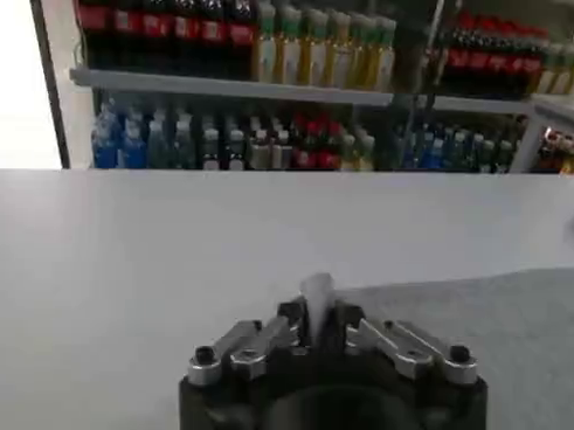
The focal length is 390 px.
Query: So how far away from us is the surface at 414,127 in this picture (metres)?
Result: 1.158 meters
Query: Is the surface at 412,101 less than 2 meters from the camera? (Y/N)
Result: Y
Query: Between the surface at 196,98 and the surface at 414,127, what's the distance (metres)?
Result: 0.651 meters
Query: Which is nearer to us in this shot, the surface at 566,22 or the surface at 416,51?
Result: the surface at 416,51
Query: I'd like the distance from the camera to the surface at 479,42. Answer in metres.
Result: 1.108 meters
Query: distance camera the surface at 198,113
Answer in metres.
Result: 1.104 meters
